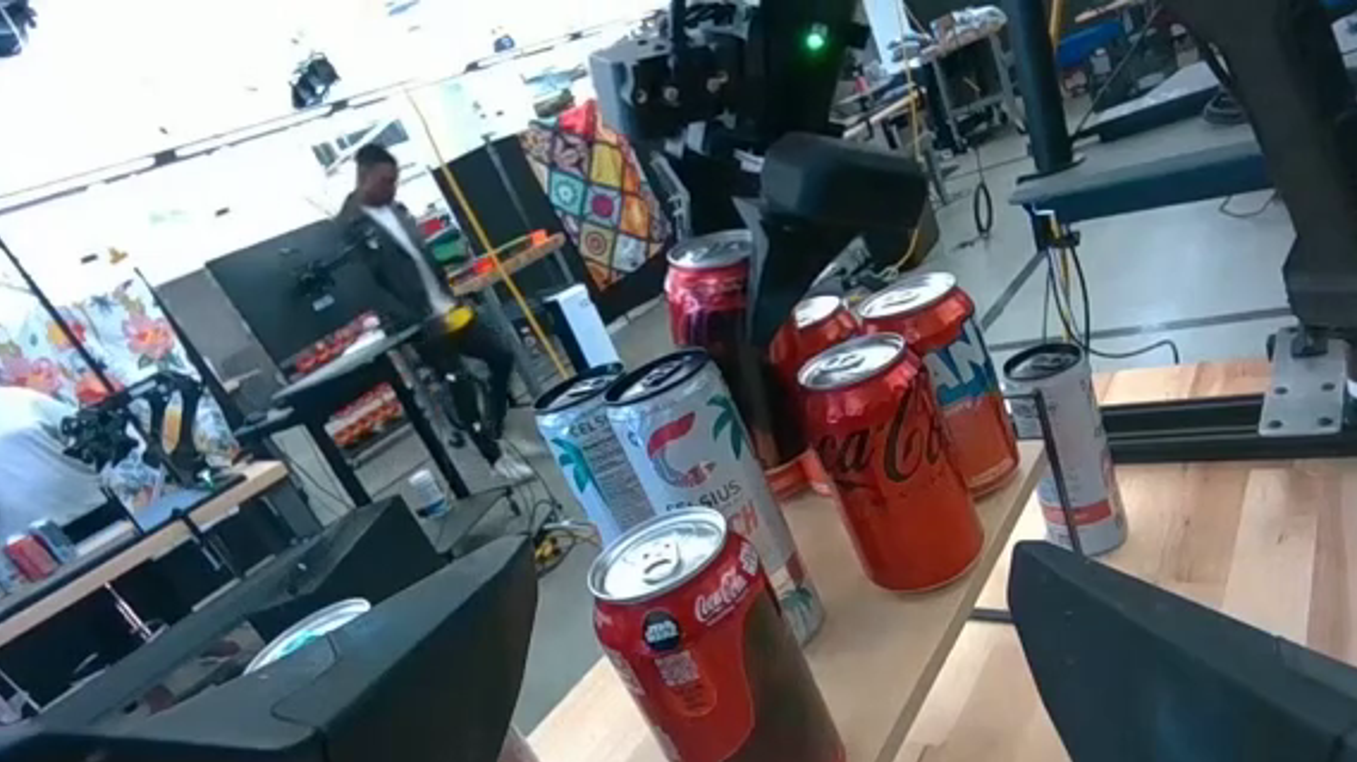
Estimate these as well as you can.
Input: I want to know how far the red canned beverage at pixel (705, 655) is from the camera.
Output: Roughly 25.7 cm from the viewpoint.
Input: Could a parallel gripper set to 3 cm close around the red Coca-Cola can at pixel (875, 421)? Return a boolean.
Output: false
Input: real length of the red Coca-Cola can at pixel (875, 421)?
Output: 12.8 cm or so.
